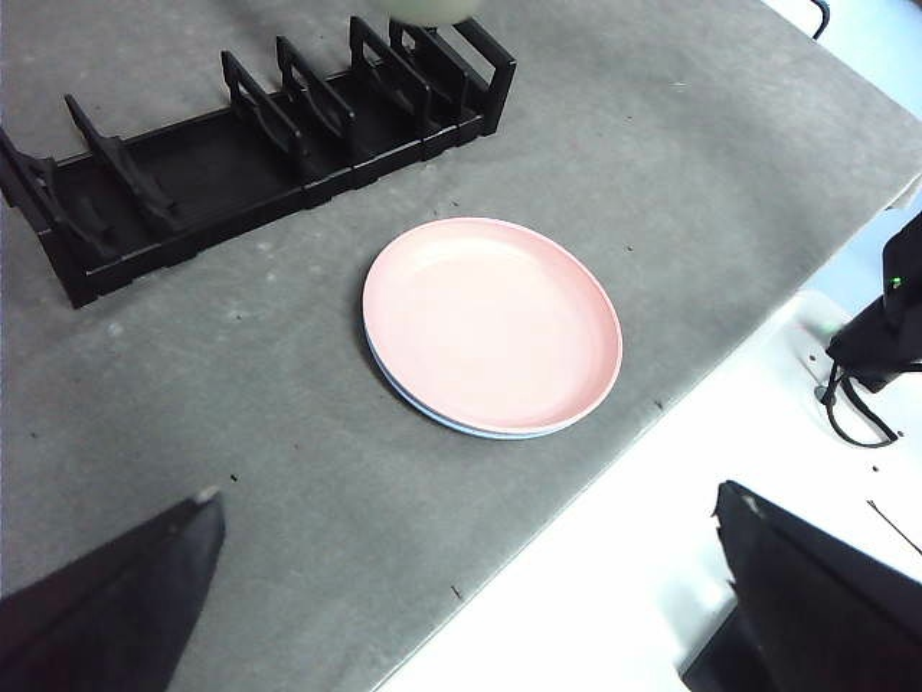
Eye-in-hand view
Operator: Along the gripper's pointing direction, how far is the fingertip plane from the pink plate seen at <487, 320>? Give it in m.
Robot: 0.391
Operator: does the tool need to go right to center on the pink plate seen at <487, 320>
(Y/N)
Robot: Y
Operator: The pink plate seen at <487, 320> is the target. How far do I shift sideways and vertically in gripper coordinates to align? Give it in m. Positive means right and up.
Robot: [0.011, -0.092]
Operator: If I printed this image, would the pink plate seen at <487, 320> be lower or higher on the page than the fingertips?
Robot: higher
